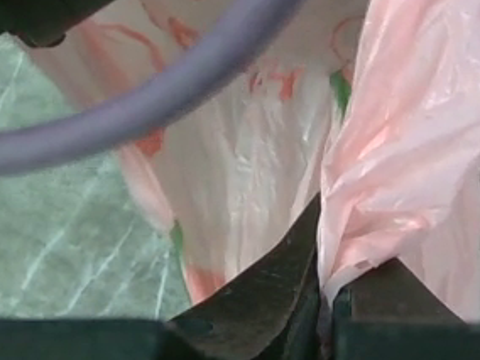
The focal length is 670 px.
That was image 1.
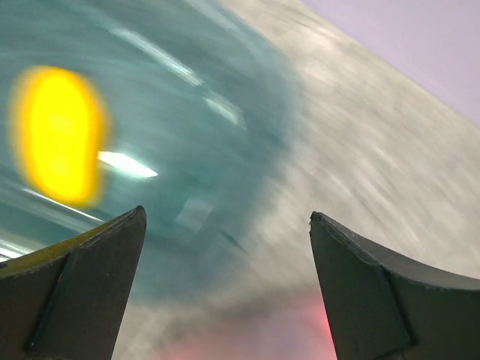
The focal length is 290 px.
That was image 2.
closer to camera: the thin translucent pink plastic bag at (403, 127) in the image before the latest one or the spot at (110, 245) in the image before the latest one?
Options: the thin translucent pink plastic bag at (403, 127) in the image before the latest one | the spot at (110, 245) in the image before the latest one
the thin translucent pink plastic bag at (403, 127) in the image before the latest one

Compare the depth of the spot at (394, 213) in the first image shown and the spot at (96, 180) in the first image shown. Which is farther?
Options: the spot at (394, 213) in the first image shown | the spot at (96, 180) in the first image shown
the spot at (96, 180) in the first image shown

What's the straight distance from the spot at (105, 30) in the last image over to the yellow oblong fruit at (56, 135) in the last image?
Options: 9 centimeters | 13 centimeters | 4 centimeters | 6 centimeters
13 centimeters

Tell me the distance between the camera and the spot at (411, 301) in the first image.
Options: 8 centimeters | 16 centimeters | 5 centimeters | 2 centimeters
8 centimeters

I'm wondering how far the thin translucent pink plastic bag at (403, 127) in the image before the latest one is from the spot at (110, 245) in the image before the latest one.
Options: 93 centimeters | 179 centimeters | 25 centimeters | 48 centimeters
25 centimeters

